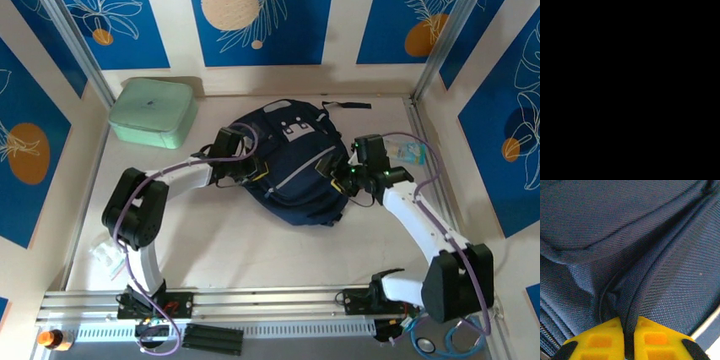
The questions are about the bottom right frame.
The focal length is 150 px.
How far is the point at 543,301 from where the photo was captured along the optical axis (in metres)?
0.082

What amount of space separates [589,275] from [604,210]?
0.121 feet

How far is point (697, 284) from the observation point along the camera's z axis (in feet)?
0.425

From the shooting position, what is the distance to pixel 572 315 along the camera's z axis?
8.9cm

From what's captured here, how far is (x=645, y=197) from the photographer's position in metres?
0.089

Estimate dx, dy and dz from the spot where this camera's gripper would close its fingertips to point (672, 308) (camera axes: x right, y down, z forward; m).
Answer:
(0.033, -0.005, 0.020)

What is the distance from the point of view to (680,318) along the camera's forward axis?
0.407ft

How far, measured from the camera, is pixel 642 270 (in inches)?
3.35

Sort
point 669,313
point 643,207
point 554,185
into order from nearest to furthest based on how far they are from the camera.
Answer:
point 554,185
point 643,207
point 669,313

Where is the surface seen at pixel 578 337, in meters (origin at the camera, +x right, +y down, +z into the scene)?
(-0.023, 0.030, 0.066)

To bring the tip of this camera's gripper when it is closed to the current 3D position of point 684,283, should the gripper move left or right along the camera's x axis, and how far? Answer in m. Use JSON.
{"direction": "right", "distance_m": 0.044}

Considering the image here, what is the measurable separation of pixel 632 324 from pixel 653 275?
0.030m

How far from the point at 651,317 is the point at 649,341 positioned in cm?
2.9

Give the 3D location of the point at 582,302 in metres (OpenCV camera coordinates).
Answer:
(-0.029, 0.020, 0.090)

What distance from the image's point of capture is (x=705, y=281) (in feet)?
0.449

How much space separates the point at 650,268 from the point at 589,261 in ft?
0.114

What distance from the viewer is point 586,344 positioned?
61mm

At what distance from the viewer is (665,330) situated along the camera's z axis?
0.237 feet

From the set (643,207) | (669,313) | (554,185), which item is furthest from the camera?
(669,313)

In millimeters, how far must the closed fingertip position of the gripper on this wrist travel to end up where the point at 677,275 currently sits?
50

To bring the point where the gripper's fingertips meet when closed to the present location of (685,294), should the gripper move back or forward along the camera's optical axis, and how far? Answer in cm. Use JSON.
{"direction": "forward", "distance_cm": 2.9}

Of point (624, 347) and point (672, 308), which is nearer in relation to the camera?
point (624, 347)

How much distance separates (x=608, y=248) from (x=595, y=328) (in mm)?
43

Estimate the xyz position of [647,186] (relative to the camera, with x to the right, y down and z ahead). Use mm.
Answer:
(10, -50, 88)

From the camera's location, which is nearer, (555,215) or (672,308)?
(555,215)
